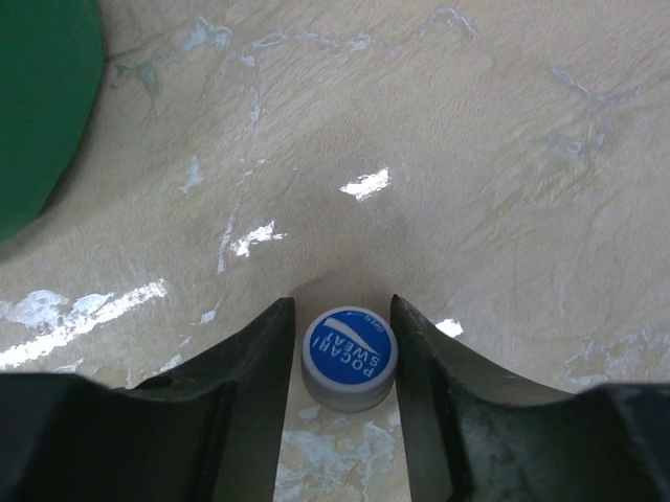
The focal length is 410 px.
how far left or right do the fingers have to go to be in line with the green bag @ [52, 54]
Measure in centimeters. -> 7 cm to the left to line up with the green bag @ [52, 54].
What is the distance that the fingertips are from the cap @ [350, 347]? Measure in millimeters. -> About 24 mm.
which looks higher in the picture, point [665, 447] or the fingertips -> In the picture, the fingertips appear higher than point [665, 447].
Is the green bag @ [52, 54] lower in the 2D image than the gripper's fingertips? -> No.
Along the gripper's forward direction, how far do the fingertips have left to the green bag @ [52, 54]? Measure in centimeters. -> Roughly 3 cm ahead of the tips.
